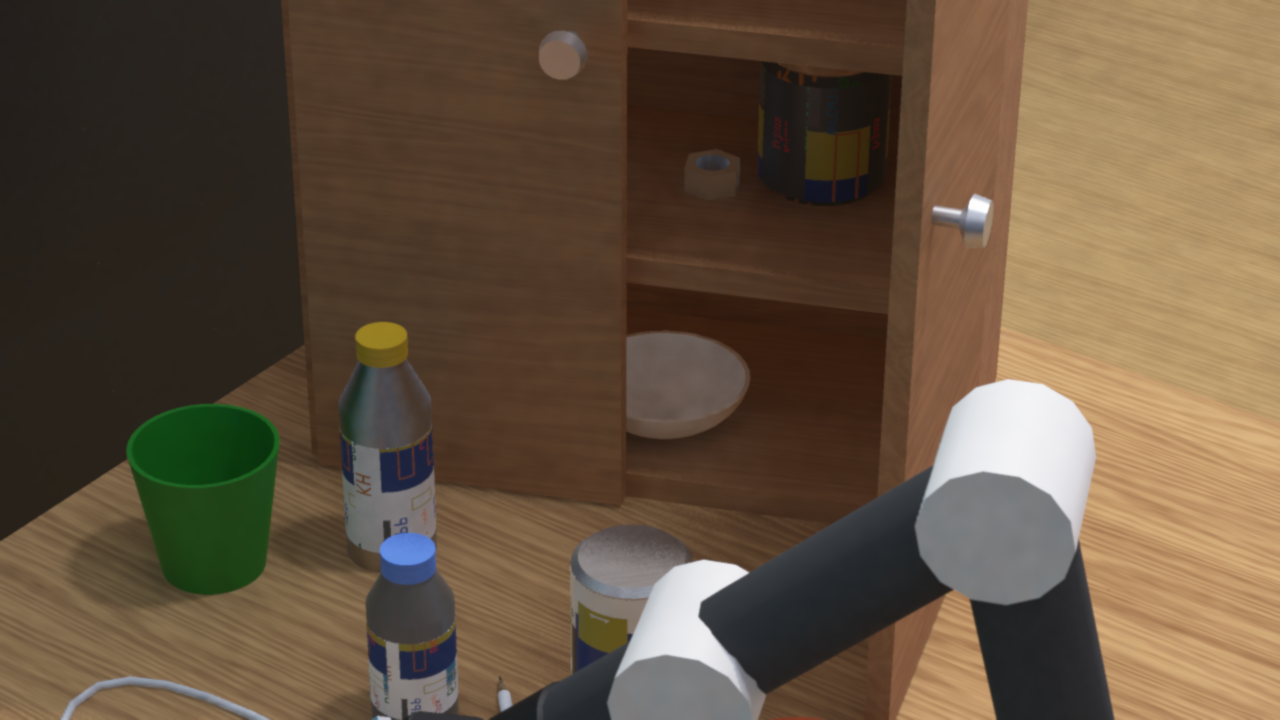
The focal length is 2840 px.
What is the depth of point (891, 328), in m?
1.441
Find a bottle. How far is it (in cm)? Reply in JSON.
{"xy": [411, 632], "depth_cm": 153.8}
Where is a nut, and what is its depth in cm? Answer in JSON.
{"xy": [712, 174], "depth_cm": 174.3}
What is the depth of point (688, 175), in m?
1.751
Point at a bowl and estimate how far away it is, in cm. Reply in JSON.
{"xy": [680, 383], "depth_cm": 185.2}
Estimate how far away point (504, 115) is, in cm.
164.1
